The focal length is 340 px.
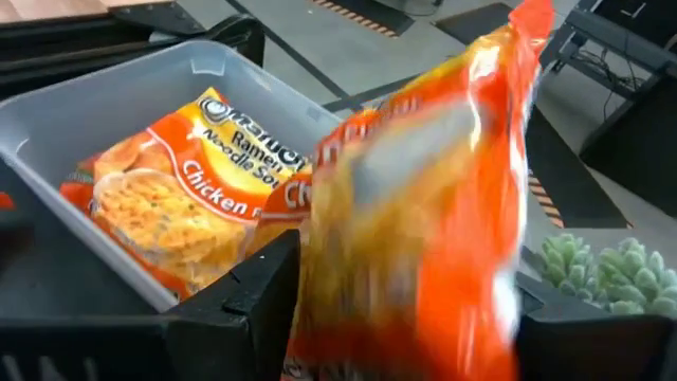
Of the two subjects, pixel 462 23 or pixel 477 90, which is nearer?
pixel 477 90

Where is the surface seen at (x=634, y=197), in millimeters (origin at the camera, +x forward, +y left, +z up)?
(1838, -1610, -47)

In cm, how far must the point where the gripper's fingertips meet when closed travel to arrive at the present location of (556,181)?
197.6

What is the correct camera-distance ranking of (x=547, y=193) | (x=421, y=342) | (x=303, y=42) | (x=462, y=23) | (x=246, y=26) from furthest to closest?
(x=462, y=23), (x=303, y=42), (x=547, y=193), (x=246, y=26), (x=421, y=342)

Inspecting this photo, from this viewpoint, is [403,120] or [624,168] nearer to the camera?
[403,120]

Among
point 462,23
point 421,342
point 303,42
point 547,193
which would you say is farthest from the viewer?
point 462,23

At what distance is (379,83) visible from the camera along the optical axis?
1905 millimetres

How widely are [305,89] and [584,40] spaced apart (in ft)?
6.33

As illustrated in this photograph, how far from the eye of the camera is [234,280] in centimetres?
7.1

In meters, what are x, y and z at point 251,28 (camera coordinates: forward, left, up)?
(0.307, 0.077, 0.144)

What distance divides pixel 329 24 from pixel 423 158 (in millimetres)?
2368

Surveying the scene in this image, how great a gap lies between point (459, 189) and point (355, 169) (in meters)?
0.02

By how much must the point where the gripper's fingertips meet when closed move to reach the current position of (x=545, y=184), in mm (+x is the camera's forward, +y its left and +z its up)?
(1594, -1030, 39)

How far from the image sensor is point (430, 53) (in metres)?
2.29

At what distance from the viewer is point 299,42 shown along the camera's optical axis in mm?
1959

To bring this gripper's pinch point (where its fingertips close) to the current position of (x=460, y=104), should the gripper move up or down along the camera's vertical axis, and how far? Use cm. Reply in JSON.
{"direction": "up", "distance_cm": 3.5}

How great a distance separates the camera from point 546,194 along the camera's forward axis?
5.437ft

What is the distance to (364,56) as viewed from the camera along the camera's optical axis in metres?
2.05

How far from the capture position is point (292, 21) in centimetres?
209.9

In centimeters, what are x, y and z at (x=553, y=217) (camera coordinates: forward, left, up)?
(156.7, -99.8, -13.2)

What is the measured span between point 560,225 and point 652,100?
78.5 centimetres

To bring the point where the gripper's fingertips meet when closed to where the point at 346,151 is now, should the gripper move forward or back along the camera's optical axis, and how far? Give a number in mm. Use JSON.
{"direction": "back", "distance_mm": 25}

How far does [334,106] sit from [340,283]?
164.5 centimetres

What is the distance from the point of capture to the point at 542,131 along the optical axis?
79.38 inches

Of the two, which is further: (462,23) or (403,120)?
(462,23)

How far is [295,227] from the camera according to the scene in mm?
106

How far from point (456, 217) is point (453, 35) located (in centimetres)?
290.2
